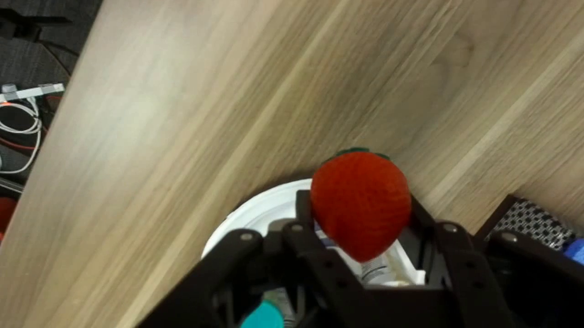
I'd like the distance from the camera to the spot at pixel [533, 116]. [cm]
around 26.6cm

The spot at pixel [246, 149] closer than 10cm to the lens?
no

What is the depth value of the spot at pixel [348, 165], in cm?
around 14.7cm

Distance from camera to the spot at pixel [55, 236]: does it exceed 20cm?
yes

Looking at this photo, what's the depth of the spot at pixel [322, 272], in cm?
around 9.3cm

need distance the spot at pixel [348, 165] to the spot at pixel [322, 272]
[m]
around 0.064m

